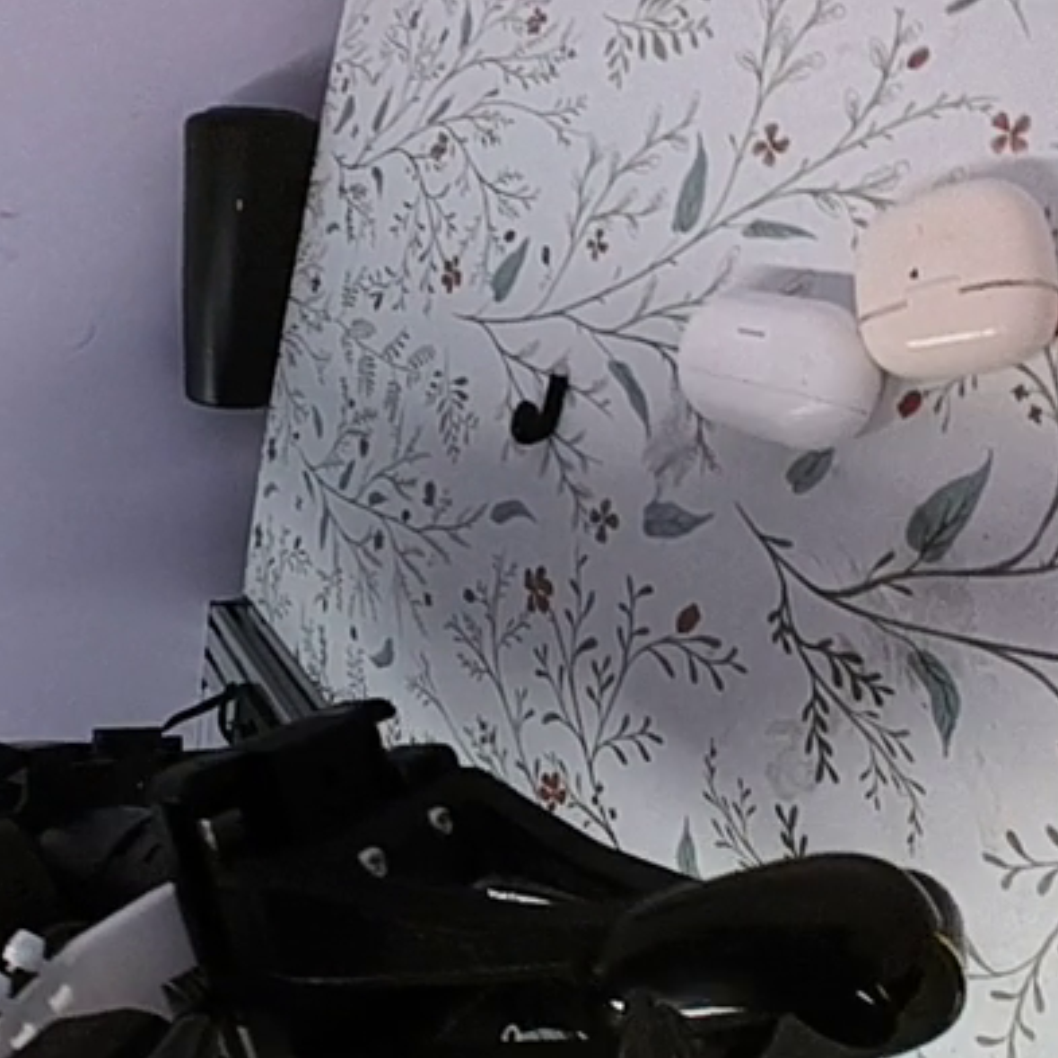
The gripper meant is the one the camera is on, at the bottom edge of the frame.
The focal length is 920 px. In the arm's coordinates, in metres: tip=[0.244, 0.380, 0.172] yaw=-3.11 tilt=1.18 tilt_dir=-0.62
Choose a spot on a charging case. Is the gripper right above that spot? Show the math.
Charging case: at (957, 265)
Where the gripper would land: (796, 954)
Gap right in the image ≈ 0.004 m
Gap up in the image ≈ 0.130 m
Image right, in the arm's axes = (cos(yaw), sin(yaw)) = (cos(-3.11), sin(-3.11)) = (-1.000, -0.032)
Image up, in the arm's axes = (-sin(yaw), cos(yaw)) = (0.032, -1.000)
Move = gap right · image right + gap up · image up = 0.004 · (-1.000, -0.032) + 0.130 · (0.032, -1.000) = (0.000, -0.130) m
Target = tip + move = (0.244, 0.380) + (0.000, -0.130) = (0.244, 0.250) m
Length of the move = √(0.000² + (-0.130)²) = 0.130 m
Lined up (within 0.02 m)? 0.130 ≥ 0.02, so no
